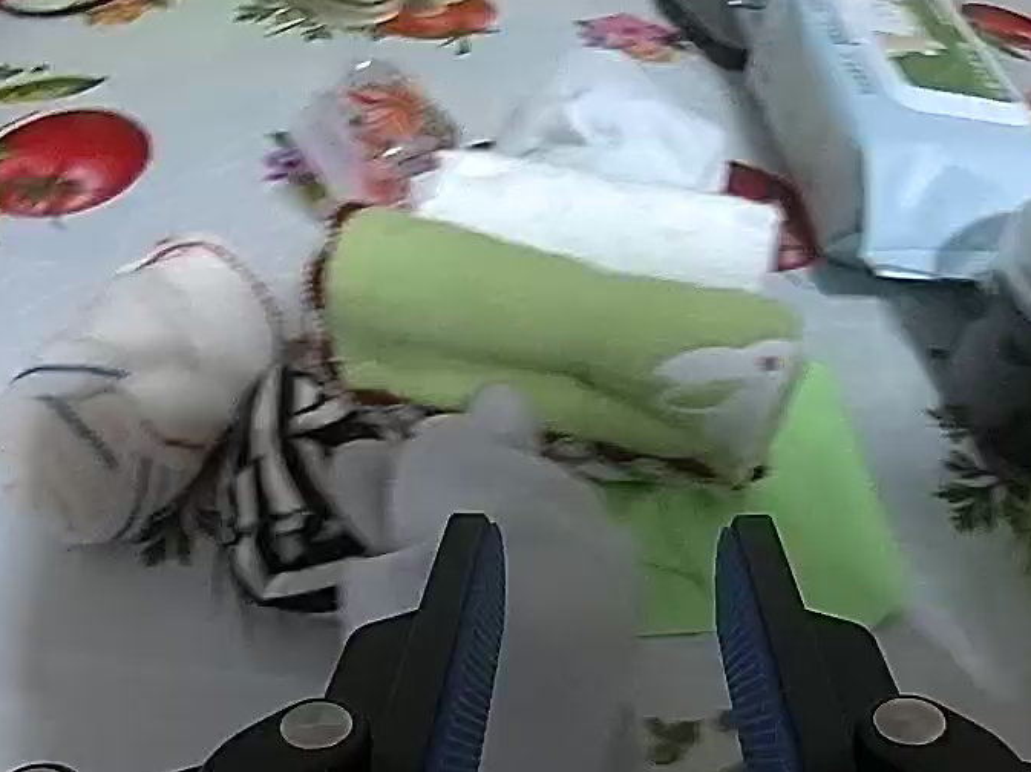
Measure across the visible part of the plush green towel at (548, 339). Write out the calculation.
Actual span ≈ 10.8 cm
Edges: (324, 285), (787, 398)
Span in the image = √((787 - 324)² + (398 - 285)²) = 477 px
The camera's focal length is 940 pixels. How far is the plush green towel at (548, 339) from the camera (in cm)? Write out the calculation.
Distance = focal length × actual span / span in the image = 940 × 10.8 / 477 = 21.3 cm
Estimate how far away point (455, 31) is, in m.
0.407
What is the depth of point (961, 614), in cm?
22.3
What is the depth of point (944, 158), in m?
0.289
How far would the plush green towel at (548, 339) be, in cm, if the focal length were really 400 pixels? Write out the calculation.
Distance = focal length × actual span / span in the image = 400 × 10.8 / 477 = 9.1 cm
